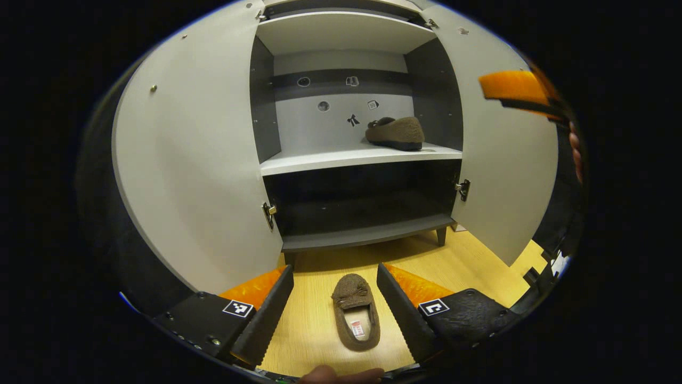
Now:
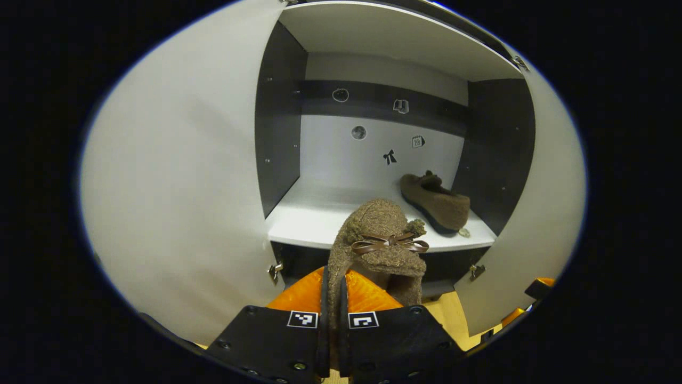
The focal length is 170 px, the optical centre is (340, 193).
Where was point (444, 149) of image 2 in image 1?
[396, 107]
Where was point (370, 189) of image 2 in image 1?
[342, 149]
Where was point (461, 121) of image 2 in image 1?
[407, 83]
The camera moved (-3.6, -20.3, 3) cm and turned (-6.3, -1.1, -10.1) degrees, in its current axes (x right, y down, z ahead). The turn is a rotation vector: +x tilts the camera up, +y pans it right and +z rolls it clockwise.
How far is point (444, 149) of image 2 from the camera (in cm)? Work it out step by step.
Match in image 1: (396, 107)
Lens distortion: too large to triangulate
Depth ≈ 42.9 cm
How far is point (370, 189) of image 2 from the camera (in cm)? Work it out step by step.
Match in image 1: (342, 149)
Lens distortion: too large to triangulate
Depth ≈ 49.1 cm
